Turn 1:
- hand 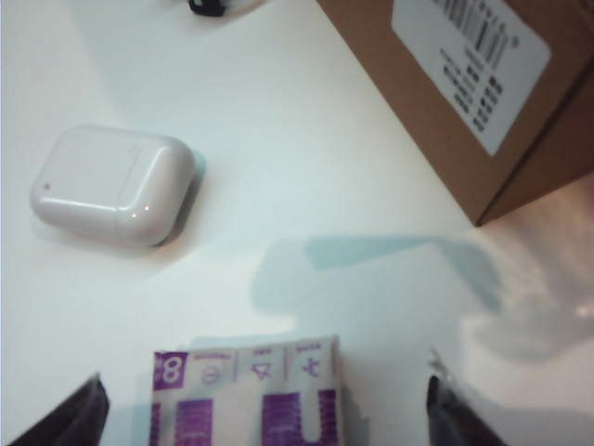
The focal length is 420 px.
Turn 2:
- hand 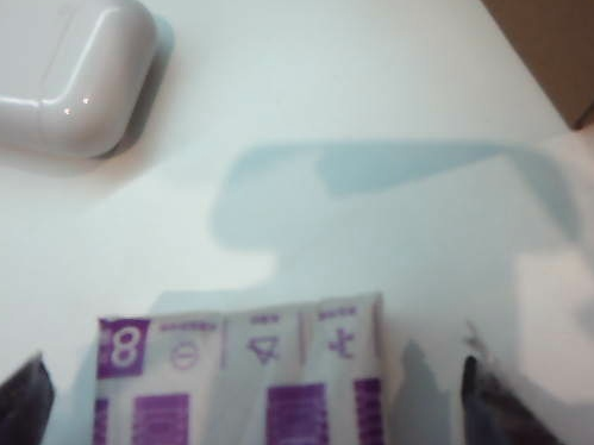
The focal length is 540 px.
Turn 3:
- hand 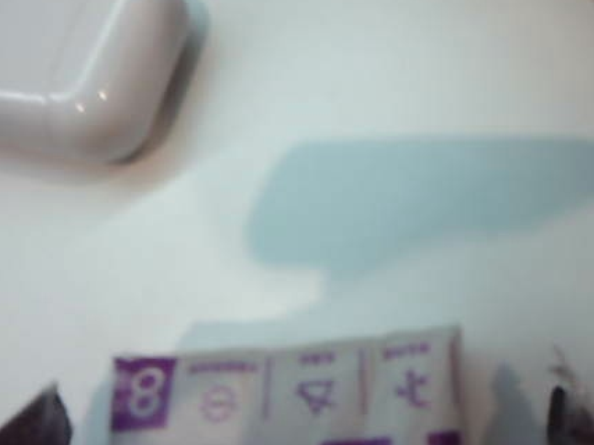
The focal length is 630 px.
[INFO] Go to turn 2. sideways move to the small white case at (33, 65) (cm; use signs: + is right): -5
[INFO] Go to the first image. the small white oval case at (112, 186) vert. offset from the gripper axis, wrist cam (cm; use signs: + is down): -2
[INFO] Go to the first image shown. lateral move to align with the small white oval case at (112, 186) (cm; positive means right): -6
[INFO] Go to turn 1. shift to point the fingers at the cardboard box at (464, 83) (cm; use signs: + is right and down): +5, -6
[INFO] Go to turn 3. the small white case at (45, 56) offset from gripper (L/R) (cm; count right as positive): -5
